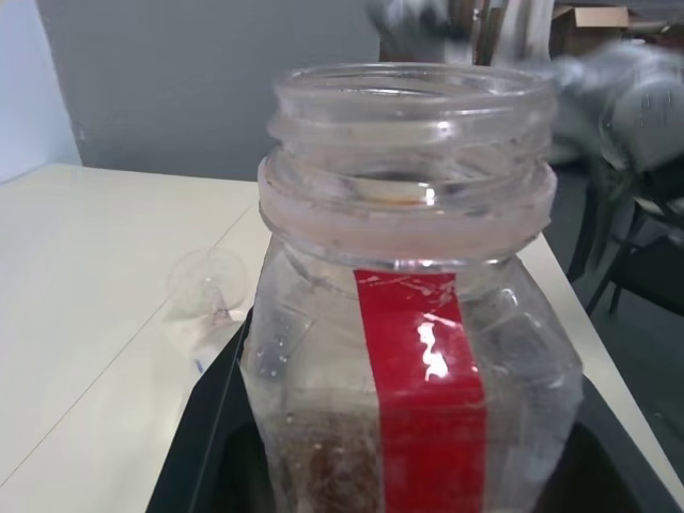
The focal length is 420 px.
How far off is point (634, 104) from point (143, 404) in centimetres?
36.3

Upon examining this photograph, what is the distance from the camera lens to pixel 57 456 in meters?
0.253

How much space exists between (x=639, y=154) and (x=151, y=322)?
15.00 inches

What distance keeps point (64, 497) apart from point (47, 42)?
28.67 inches

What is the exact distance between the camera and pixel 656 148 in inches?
9.36

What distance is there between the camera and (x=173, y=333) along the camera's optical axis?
0.347 m

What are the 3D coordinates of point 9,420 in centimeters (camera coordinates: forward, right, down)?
(27.3, -22.3, 10.9)

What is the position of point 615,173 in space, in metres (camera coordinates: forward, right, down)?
(0.268, 0.177, -0.055)

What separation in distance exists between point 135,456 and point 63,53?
0.699 m

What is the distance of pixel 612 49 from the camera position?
0.789ft

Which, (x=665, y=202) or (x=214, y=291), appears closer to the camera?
(x=665, y=202)

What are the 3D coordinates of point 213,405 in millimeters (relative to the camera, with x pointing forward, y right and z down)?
(64, -20, 23)

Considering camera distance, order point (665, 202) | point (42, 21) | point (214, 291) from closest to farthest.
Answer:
1. point (665, 202)
2. point (214, 291)
3. point (42, 21)

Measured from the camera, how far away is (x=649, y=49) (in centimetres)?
23.2

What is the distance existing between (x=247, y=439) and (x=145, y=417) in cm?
26.3

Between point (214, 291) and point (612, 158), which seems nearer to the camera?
point (612, 158)

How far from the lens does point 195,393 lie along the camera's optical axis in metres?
0.067

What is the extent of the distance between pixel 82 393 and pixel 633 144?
39.9 centimetres

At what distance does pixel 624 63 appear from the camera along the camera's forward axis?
23.3cm

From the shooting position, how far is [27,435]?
264 millimetres

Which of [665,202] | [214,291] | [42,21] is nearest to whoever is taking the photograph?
[665,202]

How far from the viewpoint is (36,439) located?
0.262 metres
